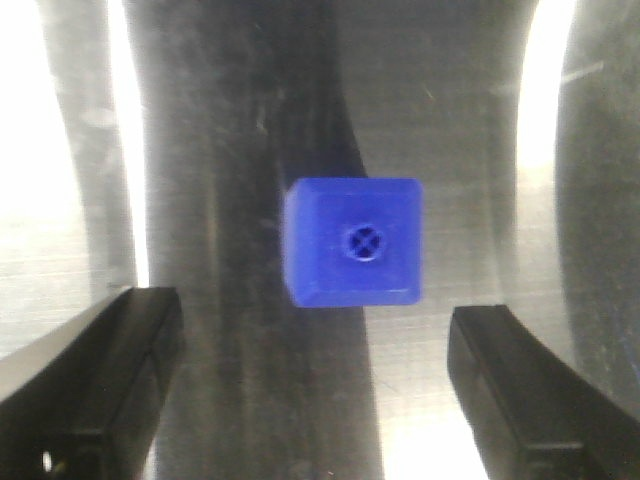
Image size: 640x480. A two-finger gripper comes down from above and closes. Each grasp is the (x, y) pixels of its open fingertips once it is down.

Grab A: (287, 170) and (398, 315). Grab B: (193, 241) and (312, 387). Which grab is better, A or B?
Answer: A

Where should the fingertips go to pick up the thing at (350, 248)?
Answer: [[263, 242], [429, 243]]

